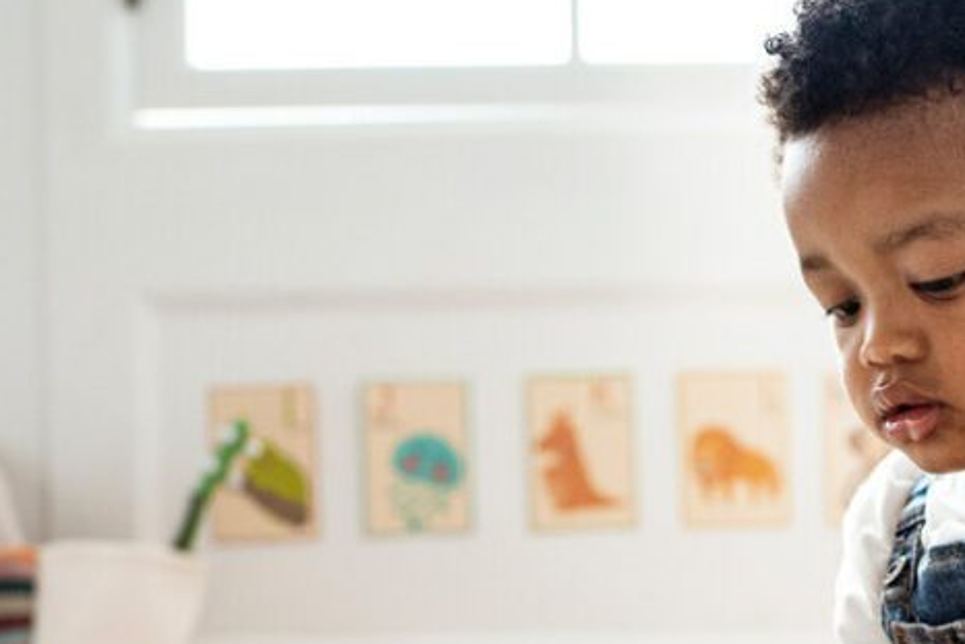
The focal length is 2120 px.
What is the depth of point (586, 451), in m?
1.980
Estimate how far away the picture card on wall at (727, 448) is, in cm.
197.9
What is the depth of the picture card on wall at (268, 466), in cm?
196.6
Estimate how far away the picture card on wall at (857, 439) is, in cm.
197.0
